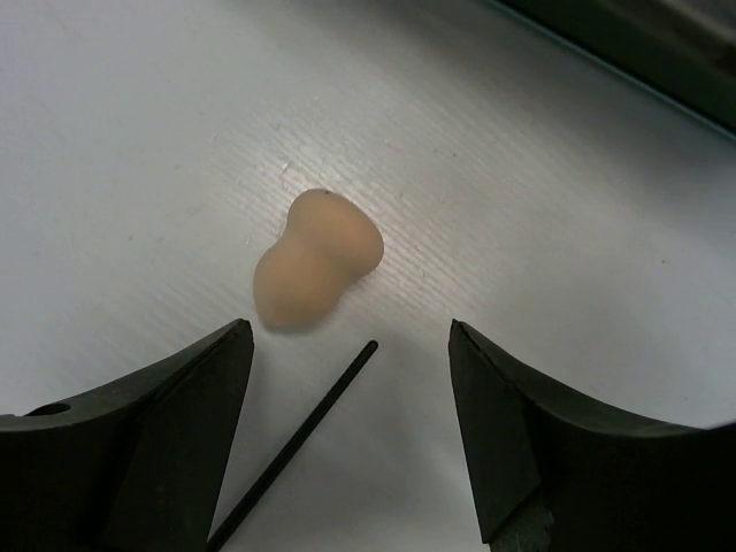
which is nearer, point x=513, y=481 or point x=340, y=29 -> point x=513, y=481
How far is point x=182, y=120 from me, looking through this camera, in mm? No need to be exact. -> 185
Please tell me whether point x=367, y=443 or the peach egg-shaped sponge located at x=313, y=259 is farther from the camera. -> point x=367, y=443
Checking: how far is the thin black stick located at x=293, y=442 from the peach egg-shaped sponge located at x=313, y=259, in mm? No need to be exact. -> 77
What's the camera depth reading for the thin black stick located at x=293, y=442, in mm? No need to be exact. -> 181
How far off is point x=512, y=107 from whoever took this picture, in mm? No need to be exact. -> 200
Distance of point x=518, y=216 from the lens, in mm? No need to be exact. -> 198
